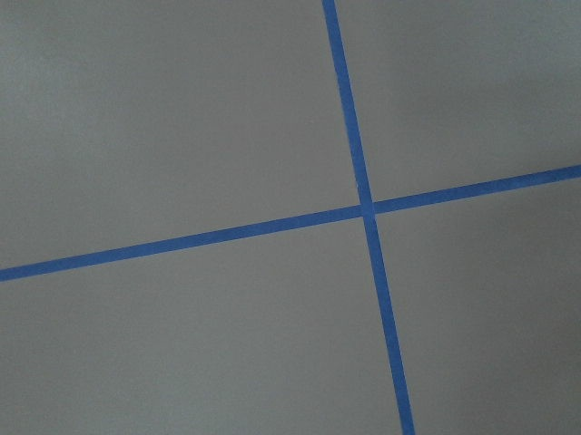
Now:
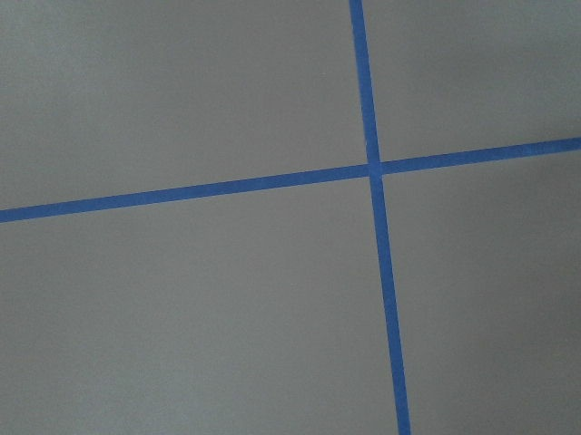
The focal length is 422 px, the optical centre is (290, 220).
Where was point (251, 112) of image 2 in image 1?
[245, 162]
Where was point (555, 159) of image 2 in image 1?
[542, 189]
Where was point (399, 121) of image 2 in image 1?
[388, 162]
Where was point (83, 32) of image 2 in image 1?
[82, 95]
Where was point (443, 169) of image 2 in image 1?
[434, 205]
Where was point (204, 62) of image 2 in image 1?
[198, 117]
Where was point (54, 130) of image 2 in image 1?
[57, 189]
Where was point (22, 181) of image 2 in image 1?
[26, 240]
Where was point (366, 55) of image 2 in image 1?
[352, 102]
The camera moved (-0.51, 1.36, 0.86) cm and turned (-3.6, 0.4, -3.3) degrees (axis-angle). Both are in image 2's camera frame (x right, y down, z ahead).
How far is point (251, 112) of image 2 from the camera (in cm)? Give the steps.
Match in image 1: (245, 162)
Lens distortion: small
Corrected for the turn = (245, 162) rotated by (3.6, -0.4, 3.3) degrees = (246, 132)
Shift in y = 132 − 112 = 20 px
Pixels from centre = 132 − 220 = -88 px
Depth = (focal length × move down − pixels from centre × move ahead) / shift = (422 × 1.36 − (-88) × 0.86) / 20 = (573.92 − (-75.68)) / 20 = 649.6 / 20 = 32.5 cm
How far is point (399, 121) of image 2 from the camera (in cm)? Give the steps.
Match in image 1: (388, 162)
Lens distortion: small
Corrected for the turn = (388, 162) rotated by (3.6, -0.4, 3.3) degrees = (390, 141)
Shift in y = 141 − 121 = 20 px
Pixels from centre = 141 − 220 = -79 px
Depth = (focal length × move down − pixels from centre × move ahead) / shift = (422 × 1.36 − (-79) × 0.86) / 20 = (573.92 − (-67.94)) / 20 = 641.86 / 20 = 32.1 cm
